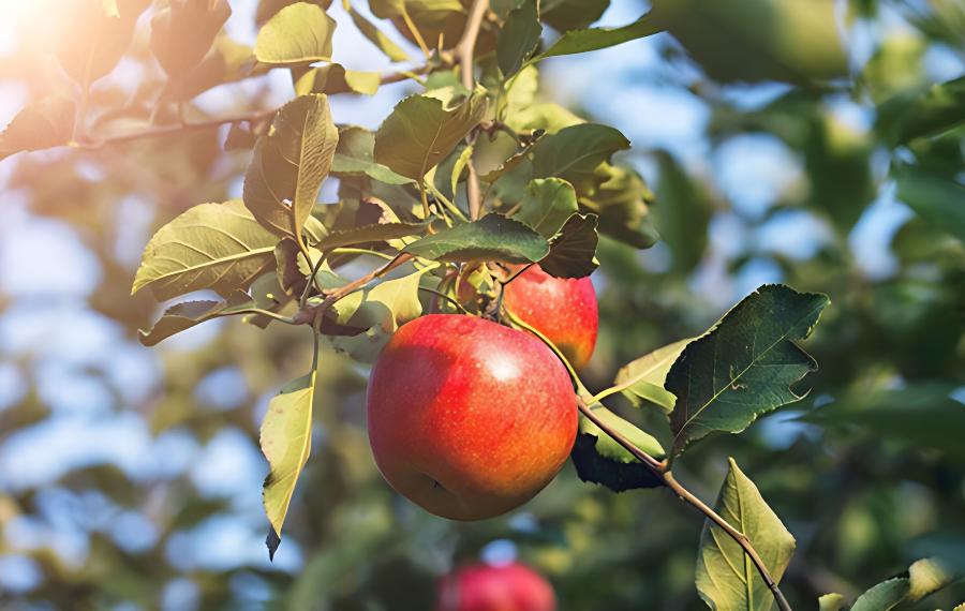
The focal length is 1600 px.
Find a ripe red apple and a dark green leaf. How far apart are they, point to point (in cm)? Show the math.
Ripe red apple: at (469, 415), depth ≈ 59.0 cm
Dark green leaf: at (742, 363), depth ≈ 58.4 cm
Offset in the image plane ≈ 10.2 cm
Depth offset = 59.0 - 58.4 = 0.6 cm
Straight-line distance = sqrt(offset in the image plane^2 + depth offset^2) = sqrt(10.2^2 + 0.6^2) = 10.2 cm
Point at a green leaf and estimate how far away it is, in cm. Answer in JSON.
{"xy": [285, 447], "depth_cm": 57.8}
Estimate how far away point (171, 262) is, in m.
0.59
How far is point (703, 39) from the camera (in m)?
0.31
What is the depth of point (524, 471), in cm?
59.6
